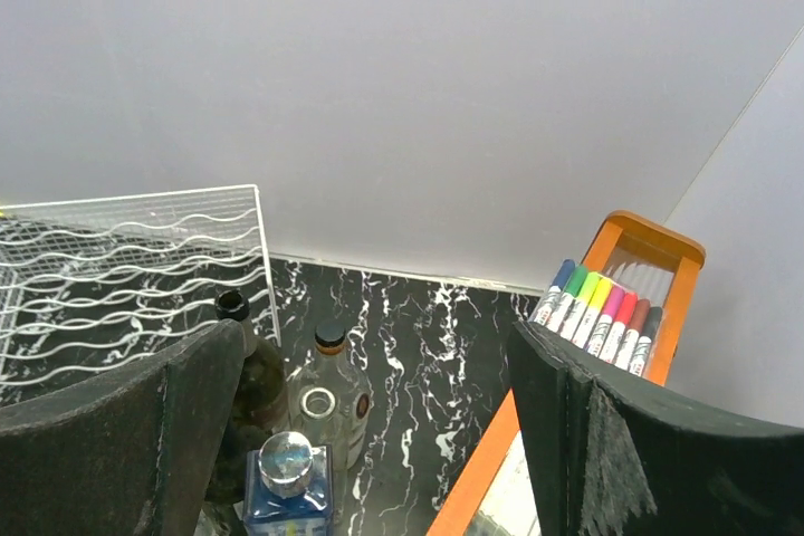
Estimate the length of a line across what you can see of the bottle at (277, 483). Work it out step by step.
Physical span ≈ 5.6 cm
Opposite edges: (247, 483), (331, 483)
Span in the image = 331 - 247 = 84 px
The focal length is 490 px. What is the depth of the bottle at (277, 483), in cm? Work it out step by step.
Depth = focal length * physical span / span in the image = 490 * 5.6 / 84 = 32.7 cm
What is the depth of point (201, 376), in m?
0.117
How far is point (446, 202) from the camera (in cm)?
76.0
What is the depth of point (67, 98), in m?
0.690
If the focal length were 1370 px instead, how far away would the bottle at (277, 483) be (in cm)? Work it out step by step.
Depth = focal length * physical span / span in the image = 1370 * 5.6 / 84 = 91.3 cm
